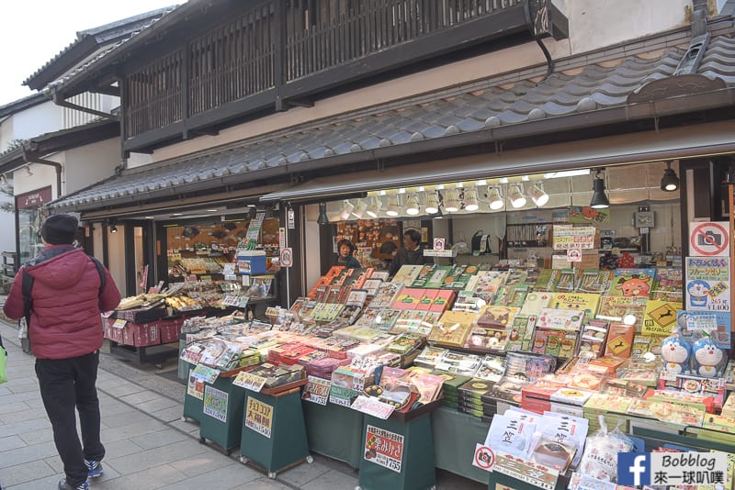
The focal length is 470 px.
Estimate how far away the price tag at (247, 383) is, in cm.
477.0
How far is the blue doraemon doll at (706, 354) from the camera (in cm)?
379.1
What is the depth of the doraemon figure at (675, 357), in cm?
391.4
